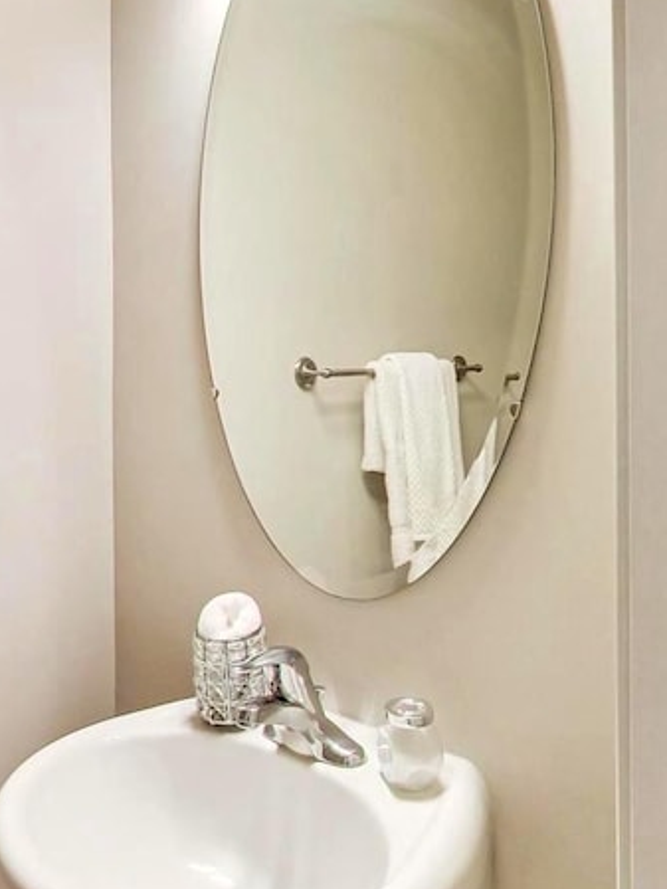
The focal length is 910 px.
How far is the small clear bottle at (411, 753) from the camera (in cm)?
98.9
